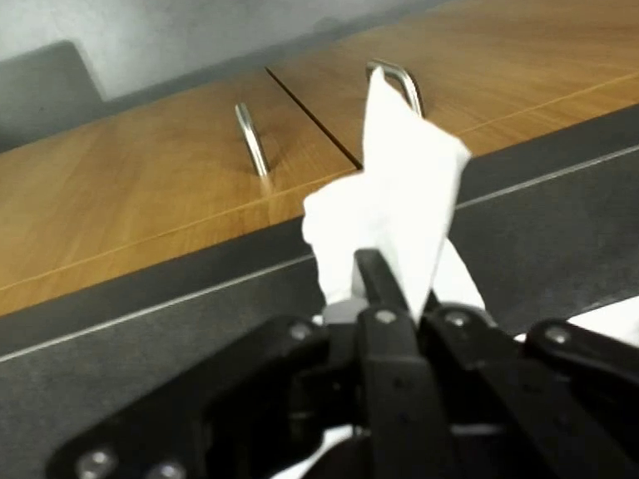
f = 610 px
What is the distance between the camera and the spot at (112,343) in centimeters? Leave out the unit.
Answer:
20.6
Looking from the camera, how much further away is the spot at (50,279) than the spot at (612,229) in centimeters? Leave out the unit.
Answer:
11.7
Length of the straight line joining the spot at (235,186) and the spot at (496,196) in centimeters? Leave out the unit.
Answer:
22.1
